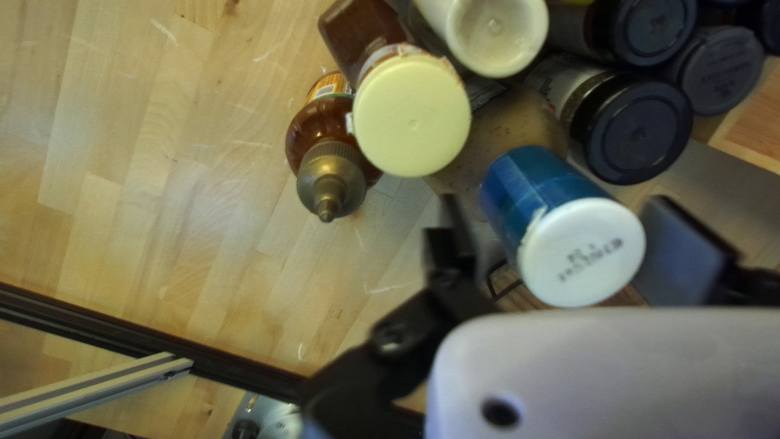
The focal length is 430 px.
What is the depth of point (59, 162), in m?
0.329
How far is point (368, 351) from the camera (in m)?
0.097
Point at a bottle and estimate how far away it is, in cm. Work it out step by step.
Pixel: (624, 113)
Endpoints: (589, 168), (617, 69)
Size in the image = sqrt((617 - 589)^2 + (168 - 69)^2) = 103 px
Actual size ≈ 5.2 cm
Depth = focal length * actual size / size in the image = 430 * 5.2 / 103 = 21.7 cm
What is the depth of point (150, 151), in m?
0.329
